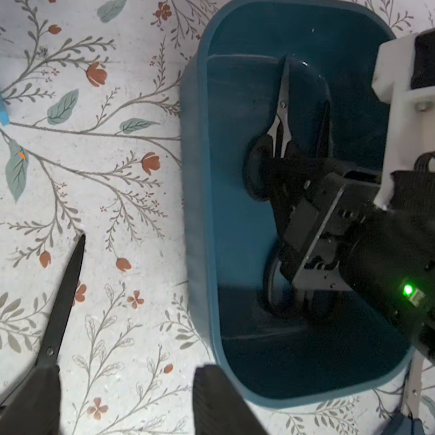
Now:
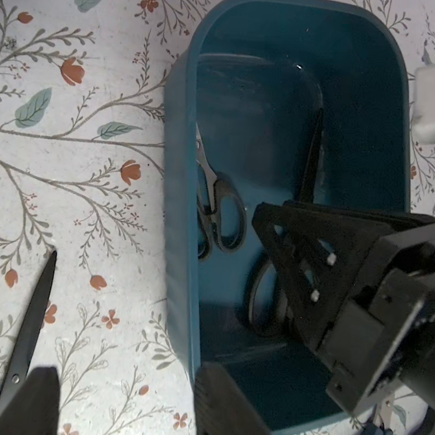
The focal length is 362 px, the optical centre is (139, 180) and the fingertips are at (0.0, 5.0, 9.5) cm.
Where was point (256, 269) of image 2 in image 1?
[273, 254]
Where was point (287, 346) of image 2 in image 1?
[306, 329]
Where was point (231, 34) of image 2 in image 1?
[239, 35]
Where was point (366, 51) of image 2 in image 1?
[366, 45]
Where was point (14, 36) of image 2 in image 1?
[46, 46]
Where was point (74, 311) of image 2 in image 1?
[101, 291]
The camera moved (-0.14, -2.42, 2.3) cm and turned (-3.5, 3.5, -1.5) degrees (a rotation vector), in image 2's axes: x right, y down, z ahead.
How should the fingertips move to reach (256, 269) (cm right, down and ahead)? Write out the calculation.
Same point in image 1: (273, 254)
Lens distortion: small
Corrected for the turn = (273, 254) rotated by (3.5, -3.5, 1.5) degrees = (245, 233)
Parallax in y = 233 - 269 = -36 px
Pixels from centre = 233 - 180 = 53 px
Depth = (focal length × move down - pixels from centre × move ahead) / parallax = (362 × (-2.42) - 53 × 2.3) / (-36) = (-876.04 - 121.9) / (-36) = -997.94 / (-36) = 27.7 cm
Right of the camera ≈ 9.0 cm
Down from the camera ≈ 6.4 cm
Offset = (right, down, depth) - fingertips = (9.0, 6.4, 27.7) - (0.0, 5.0, 9.5) = (9.0, 1.4, 18.2) cm
Is that point where the fingertips would close? no
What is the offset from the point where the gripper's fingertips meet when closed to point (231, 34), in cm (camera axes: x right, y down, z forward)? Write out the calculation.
Same point in image 1: (239, 35)
Lens distortion: small
Corrected for the turn = (239, 35) rotated by (3.5, -3.5, 1.5) degrees = (222, 14)
Parallax in y = 14 - 34 = -20 px
Pixels from centre = 14 - 180 = -166 px
Depth = (focal length × move down - pixels from centre × move ahead) / parallax = (362 × (-2.42) - (-166) × 2.3) / (-20) = (-876.04 - (-381.8)) / (-20) = -494.24 / (-20) = 24.7 cm
Right of the camera ≈ 6.3 cm
Down from the camera ≈ -9.4 cm
Offset = (right, down, depth) - fingertips = (6.3, -9.4, 24.7) - (0.0, 5.0, 9.5) = (6.3, -14.4, 15.2) cm
Is that point where the fingertips would close? no
